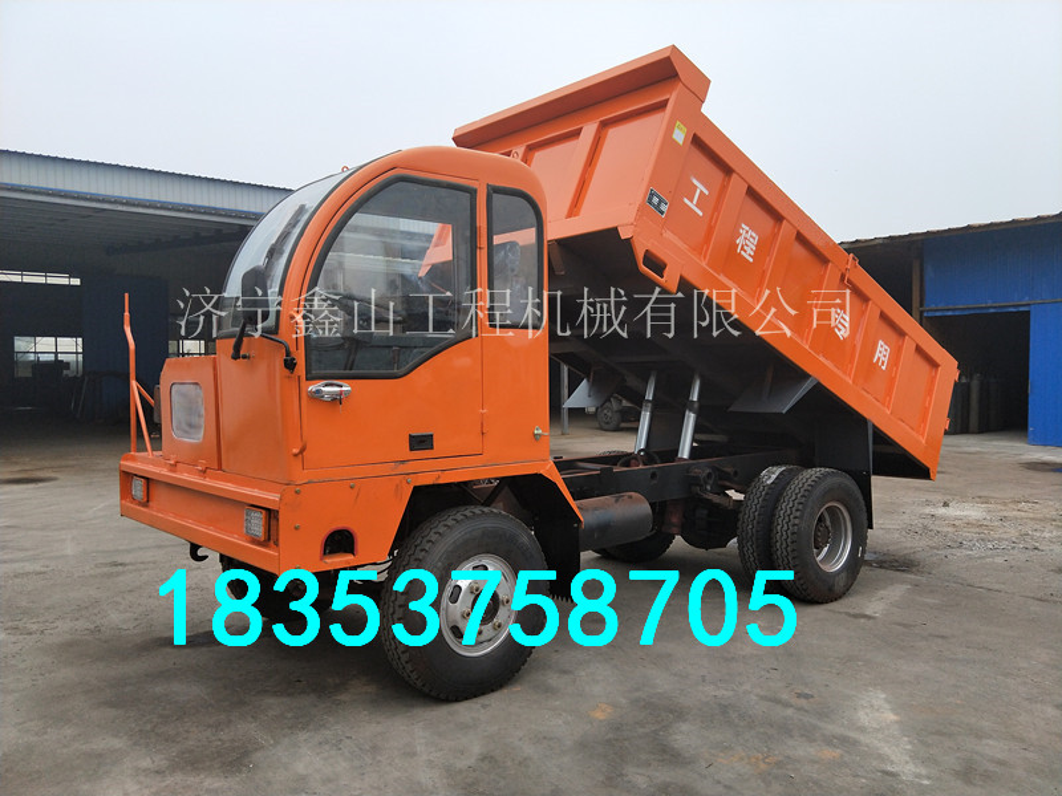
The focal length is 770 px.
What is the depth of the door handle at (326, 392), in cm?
286.0
